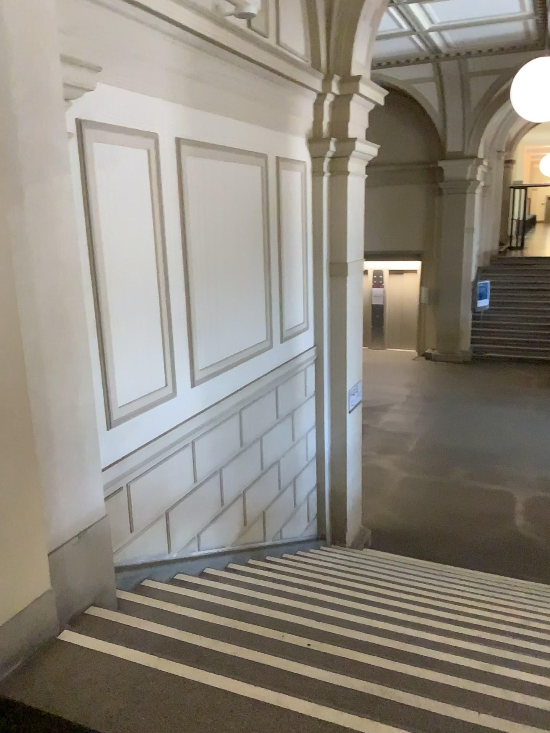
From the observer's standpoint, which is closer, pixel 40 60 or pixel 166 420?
pixel 40 60

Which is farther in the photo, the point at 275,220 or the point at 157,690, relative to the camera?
the point at 275,220

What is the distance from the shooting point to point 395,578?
173 inches

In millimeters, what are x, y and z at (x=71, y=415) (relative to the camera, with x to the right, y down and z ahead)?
(-816, 203, 2449)

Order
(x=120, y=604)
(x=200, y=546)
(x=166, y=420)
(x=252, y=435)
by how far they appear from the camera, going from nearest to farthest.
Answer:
1. (x=120, y=604)
2. (x=166, y=420)
3. (x=200, y=546)
4. (x=252, y=435)

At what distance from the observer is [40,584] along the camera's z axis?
2.13 metres

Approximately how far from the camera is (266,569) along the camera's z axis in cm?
407

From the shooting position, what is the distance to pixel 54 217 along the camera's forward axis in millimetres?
2271

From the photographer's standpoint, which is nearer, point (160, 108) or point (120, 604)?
point (120, 604)

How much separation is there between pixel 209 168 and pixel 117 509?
7.05 ft

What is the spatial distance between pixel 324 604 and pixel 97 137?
264 centimetres

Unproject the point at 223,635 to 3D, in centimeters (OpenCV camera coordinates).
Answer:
(-21, 110, 248)

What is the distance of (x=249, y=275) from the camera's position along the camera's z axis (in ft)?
14.7

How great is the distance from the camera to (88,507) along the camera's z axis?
2.60 metres

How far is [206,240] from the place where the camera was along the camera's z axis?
3.89 meters

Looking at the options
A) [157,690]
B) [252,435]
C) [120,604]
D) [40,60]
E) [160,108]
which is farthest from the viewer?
[252,435]

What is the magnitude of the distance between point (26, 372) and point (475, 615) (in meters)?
2.84

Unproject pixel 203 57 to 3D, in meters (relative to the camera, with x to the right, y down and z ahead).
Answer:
(-0.43, -1.81, 3.62)

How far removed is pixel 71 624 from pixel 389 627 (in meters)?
1.52

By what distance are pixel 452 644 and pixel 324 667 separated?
0.90m

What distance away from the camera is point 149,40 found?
3.15 metres

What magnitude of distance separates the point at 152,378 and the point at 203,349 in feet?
1.91

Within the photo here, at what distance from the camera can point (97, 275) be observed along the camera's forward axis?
2936 millimetres
